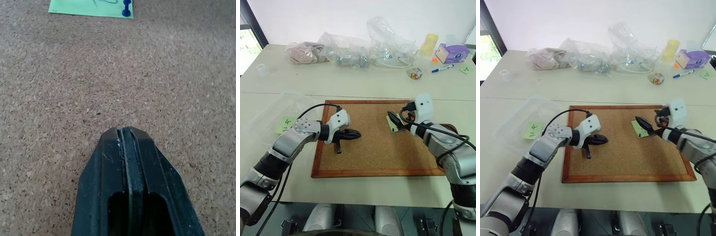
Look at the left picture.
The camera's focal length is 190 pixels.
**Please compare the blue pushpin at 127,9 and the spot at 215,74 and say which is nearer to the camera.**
the spot at 215,74

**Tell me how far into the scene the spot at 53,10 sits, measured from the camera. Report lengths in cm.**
16.0 cm

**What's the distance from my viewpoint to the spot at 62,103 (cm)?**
11.5 cm

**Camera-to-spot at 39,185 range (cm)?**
8.9 cm

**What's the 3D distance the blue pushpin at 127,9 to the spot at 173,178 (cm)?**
15.4 cm

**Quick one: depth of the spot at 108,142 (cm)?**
8.0 cm

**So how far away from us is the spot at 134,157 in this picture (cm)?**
7.0 cm

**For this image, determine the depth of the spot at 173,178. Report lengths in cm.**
6.4 cm

